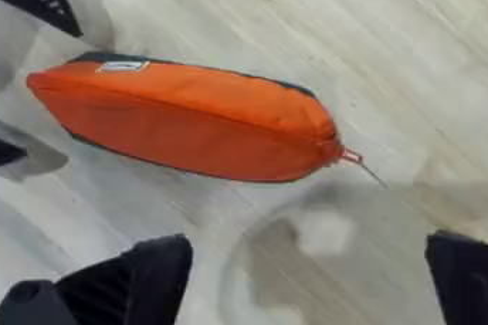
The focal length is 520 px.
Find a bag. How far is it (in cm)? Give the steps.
Pixel: (187, 111)
Edge pixels: (31, 91), (340, 143)
Apparent size = √((340 − 31)² + (143 − 91)²) = 313 px
True size ≈ 23.6 cm
Distance = focal length × true size / apparent size = 520 × 23.6 / 313 = 39.2 cm
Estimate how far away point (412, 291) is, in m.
0.451
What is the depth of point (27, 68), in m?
0.454
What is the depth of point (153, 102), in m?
0.361
